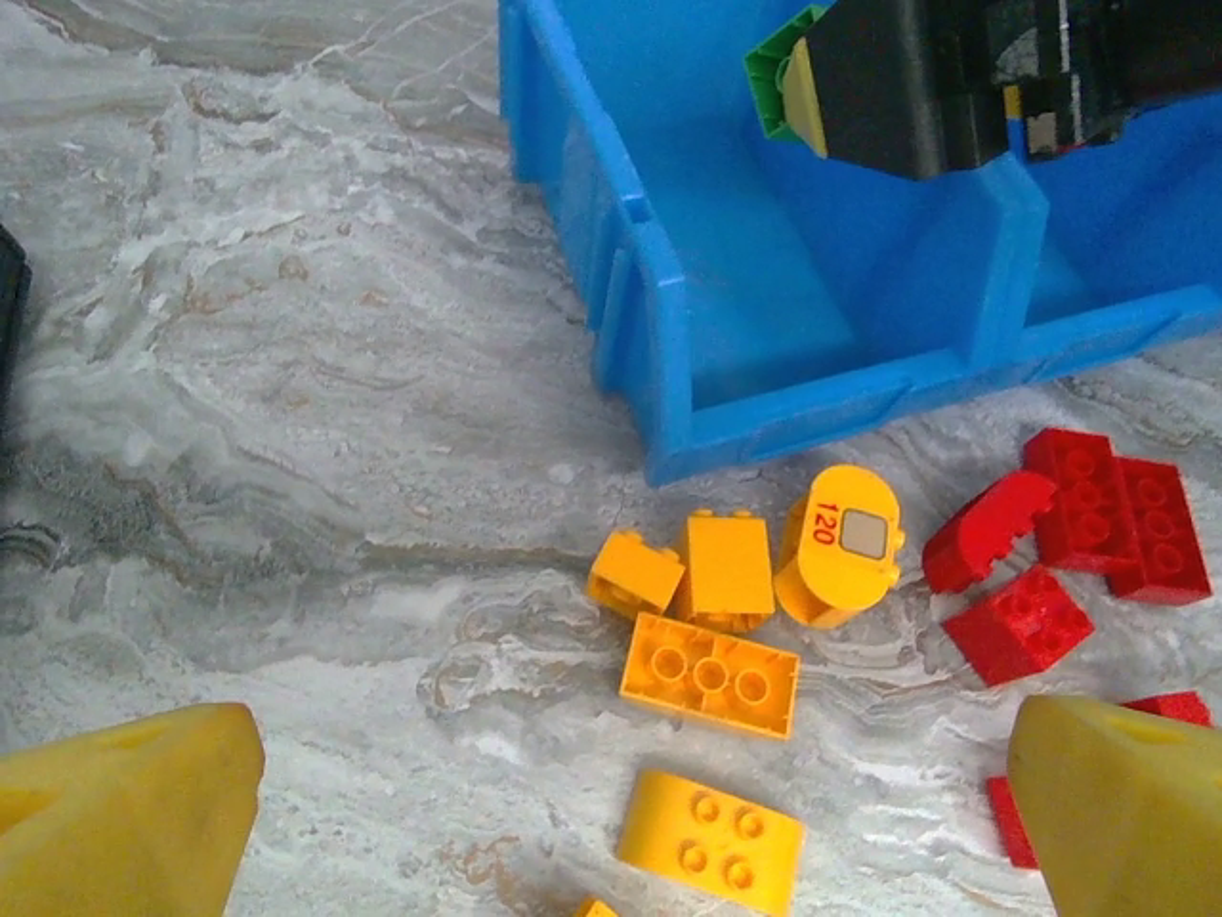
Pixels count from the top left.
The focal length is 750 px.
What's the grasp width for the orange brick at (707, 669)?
~3.2cm
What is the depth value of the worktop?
~33.3cm
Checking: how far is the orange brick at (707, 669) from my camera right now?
~28.7cm
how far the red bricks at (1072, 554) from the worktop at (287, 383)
~35.2cm
